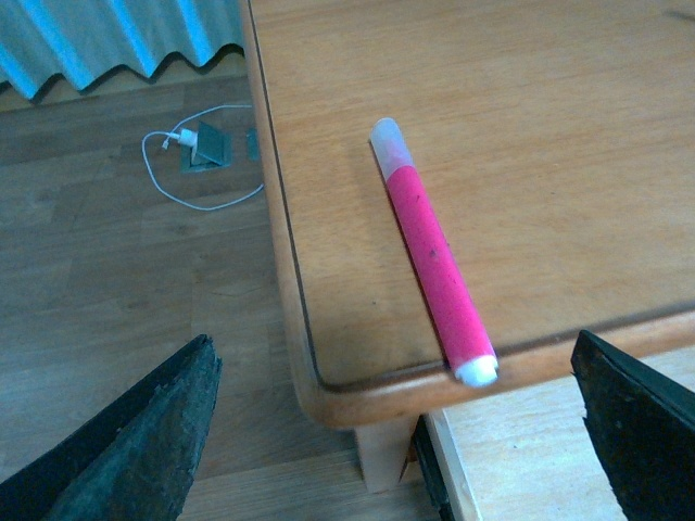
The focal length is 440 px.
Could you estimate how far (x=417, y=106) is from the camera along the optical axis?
24.8 centimetres

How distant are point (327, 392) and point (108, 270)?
0.816 metres

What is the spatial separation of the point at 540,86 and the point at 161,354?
692 mm

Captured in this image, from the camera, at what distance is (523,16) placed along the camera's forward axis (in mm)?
304

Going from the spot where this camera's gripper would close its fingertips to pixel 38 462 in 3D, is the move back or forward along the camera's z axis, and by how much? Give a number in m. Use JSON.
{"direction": "back", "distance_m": 0.040}

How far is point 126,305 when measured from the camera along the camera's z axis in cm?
78.8

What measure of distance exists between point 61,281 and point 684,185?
0.944 meters

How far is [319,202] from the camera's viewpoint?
8.26 inches

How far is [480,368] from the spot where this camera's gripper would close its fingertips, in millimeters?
57

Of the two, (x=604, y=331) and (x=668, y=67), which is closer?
(x=604, y=331)

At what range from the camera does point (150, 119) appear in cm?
107.2

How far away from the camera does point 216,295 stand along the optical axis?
2.595 ft

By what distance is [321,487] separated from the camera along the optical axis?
0.601 meters

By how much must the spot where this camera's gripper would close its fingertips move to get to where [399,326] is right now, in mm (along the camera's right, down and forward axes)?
(10, 5, 69)

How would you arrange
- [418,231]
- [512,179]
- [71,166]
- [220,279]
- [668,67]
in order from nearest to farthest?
1. [418,231]
2. [512,179]
3. [668,67]
4. [220,279]
5. [71,166]

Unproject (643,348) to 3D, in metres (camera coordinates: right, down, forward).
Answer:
(0.114, 0.032, 0.166)

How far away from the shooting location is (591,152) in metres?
0.219

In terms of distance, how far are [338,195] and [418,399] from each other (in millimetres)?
103

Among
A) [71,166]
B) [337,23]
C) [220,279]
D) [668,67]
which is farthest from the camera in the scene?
[71,166]

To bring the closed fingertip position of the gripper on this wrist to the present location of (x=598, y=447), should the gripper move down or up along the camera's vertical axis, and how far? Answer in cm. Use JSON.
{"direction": "down", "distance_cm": 1.9}

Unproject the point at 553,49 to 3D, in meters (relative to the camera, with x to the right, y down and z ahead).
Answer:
(0.133, -0.141, 0.278)

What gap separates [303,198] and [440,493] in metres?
0.208

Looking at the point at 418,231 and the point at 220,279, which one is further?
the point at 220,279

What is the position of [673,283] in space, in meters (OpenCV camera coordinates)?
(0.133, 0.007, 0.175)

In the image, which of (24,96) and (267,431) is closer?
(267,431)

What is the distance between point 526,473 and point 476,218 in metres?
0.227

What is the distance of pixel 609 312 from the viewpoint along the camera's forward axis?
169 mm
